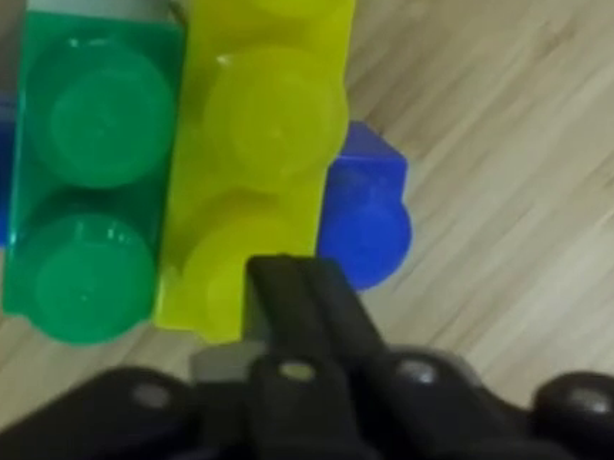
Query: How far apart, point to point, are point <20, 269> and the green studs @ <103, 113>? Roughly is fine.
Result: roughly 4 cm
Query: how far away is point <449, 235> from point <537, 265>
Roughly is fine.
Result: roughly 3 cm
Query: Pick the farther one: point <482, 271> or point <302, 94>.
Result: point <482, 271>
